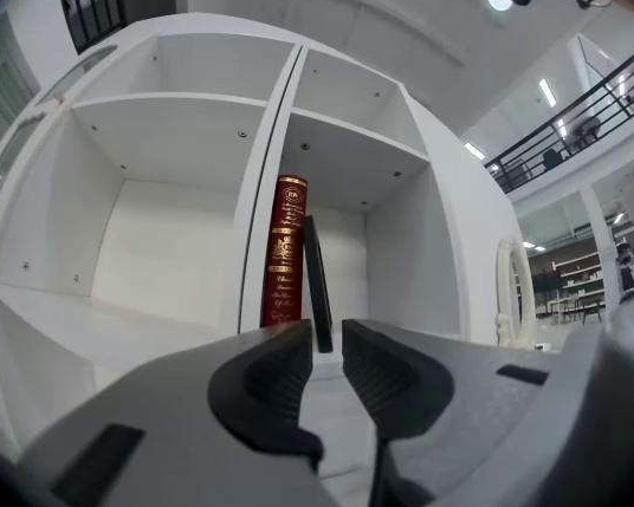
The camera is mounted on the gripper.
Taking 3 inches as the threshold, is the point at 316,383 beyond it from the camera?
Yes.
Depth estimate for the point at 181,325, please.
12.4 inches.
how much further is the point at 421,158 than the point at 285,226 from the cam
1.5 inches.
Depth reading at the point at 183,124?
8.0 inches.
camera to the point at 425,272 distance pls
10.8 inches.
